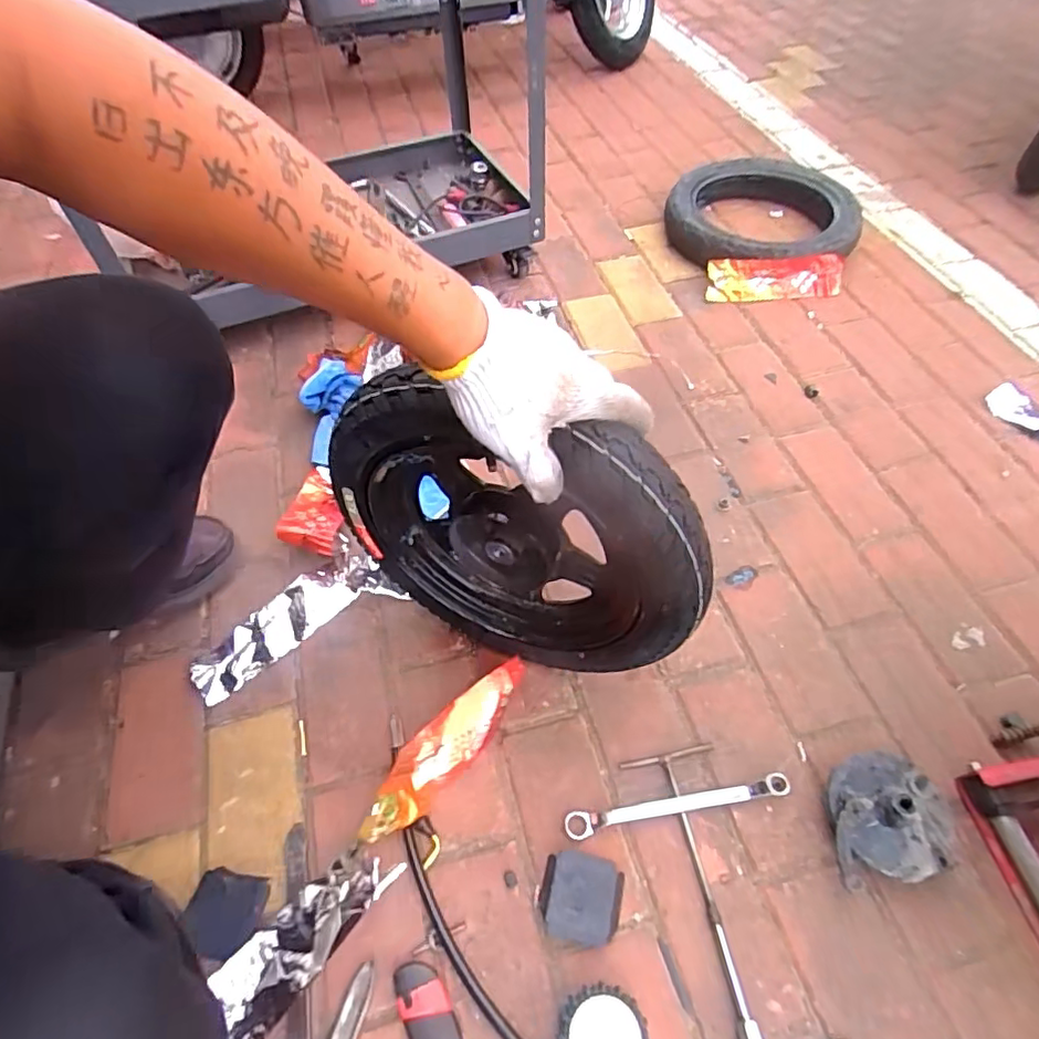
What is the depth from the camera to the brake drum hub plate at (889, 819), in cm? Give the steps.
Opposite edges: (889, 752), (890, 879)
Physical span parallel to the image plane ≈ 11.8 cm
Span in the image = √((890 − 889)² + (879 − 752)²) = 127 px
Focal length ≈ 630 px
Distance = focal length × physical span / span in the image = 630 × 11.8 / 127 = 58.5 cm
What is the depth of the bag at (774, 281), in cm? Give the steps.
Opposite edges: (708, 283), (841, 275)
Physical span parallel to the image plane ≈ 23.4 cm
Span in the image = √((841 − 708)² + (283 − 275)²) = 133 px
Distance = focal length × physical span / span in the image = 630 × 23.4 / 133 = 110.8 cm
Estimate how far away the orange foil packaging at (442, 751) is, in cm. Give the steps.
Opposite edges: (518, 658), (360, 842)
Physical span parallel to the image plane ≈ 24.1 cm
Span in the image = √((518 − 360)² + (842 − 658)²) = 243 px
Distance = focal length × physical span / span in the image = 630 × 24.1 / 243 = 62.5 cm
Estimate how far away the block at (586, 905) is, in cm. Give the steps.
Opposite edges: (579, 850), (580, 947)
Physical span parallel to the image plane ≈ 8.7 cm
Span in the image = √((580 − 579)² + (947 − 850)²) = 97 px
Distance = focal length × physical span / span in the image = 630 × 8.7 / 97 = 56.5 cm
